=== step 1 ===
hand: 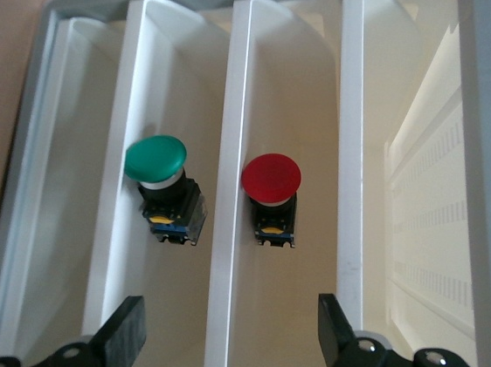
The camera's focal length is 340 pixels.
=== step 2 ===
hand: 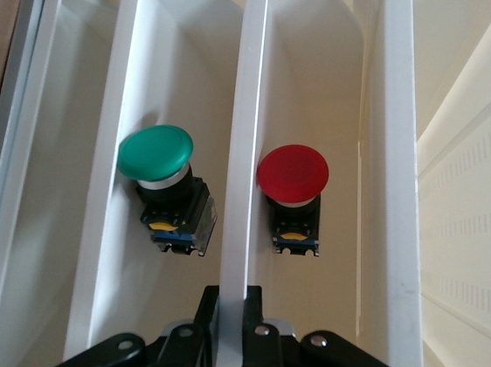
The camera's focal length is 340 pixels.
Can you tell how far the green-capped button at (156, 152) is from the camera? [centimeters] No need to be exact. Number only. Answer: 17
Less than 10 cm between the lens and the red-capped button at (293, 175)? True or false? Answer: False.
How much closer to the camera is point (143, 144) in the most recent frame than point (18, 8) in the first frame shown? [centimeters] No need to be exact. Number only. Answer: 6
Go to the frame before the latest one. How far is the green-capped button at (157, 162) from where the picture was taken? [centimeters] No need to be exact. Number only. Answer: 20
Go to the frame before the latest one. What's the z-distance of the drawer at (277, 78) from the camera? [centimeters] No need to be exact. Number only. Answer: 29
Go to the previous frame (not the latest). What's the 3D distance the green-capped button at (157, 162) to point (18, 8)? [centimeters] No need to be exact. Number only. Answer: 15
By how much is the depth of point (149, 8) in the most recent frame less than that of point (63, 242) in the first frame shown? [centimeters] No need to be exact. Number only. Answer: 5
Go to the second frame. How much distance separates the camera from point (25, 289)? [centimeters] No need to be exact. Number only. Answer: 19
